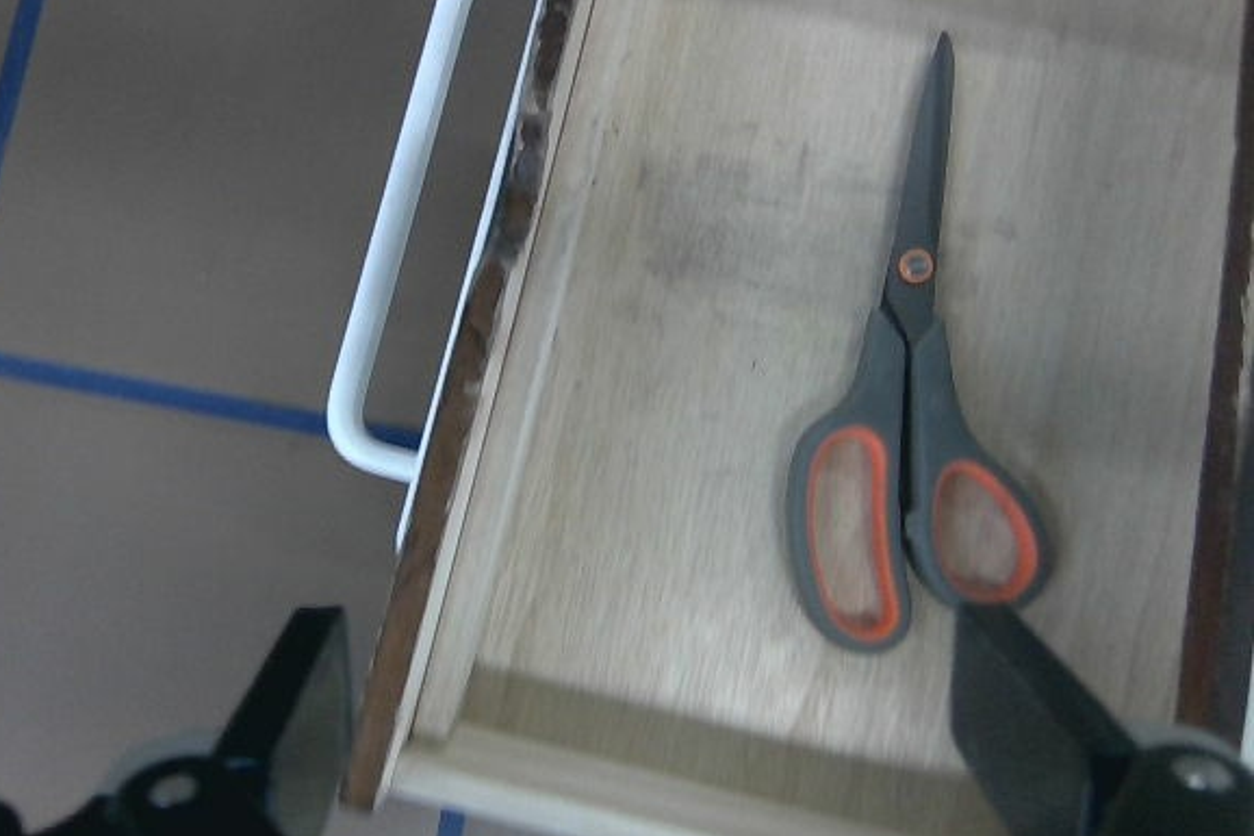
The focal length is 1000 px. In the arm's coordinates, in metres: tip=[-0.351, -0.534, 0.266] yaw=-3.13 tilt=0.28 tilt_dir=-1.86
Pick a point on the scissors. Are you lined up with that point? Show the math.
Scissors: pixel (899, 433)
Where the gripper would land: (567, 610)
Offset right in the image: about 0.102 m
Offset up in the image: about 0.052 m
Image right, in the arm's axes = (cos(yaw), sin(yaw)) = (cos(-3.13), sin(-3.13)) = (-1.000, -0.012)
Image up, in the arm's axes = (-sin(yaw), cos(yaw)) = (0.012, -1.000)
Move = offset right * image right + offset up * image up = 0.102 * (-1.000, -0.012) + 0.052 * (0.012, -1.000) = (-0.101, -0.053) m
Goal = tip + move = (-0.351, -0.534) + (-0.101, -0.053) = (-0.452, -0.587) m
Length of the move = sqrt((-0.101)^2 + (-0.053)^2) = 0.114 m
Lined up (within 0.02 m)? 0.114 >= 0.02, so no
